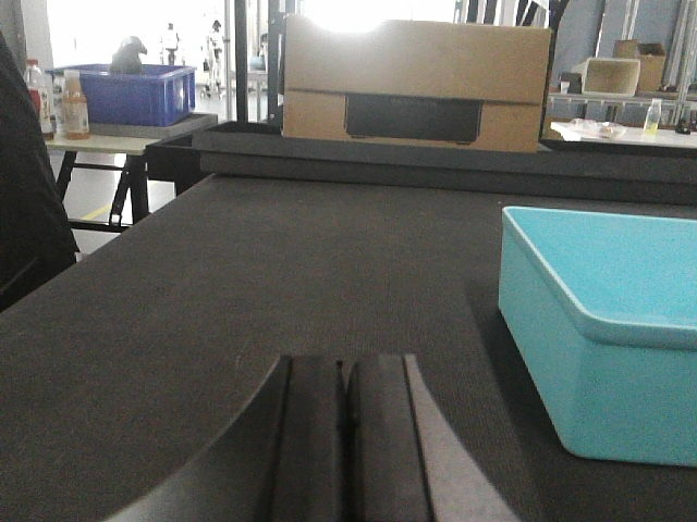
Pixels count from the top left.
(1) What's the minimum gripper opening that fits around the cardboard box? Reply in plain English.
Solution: 0.7 feet wide.
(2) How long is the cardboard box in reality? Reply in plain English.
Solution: Looks like 1.5 feet.
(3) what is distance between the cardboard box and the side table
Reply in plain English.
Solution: approx 2.7 feet
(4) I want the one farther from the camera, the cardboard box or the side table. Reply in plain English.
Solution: The side table is the more distant one.
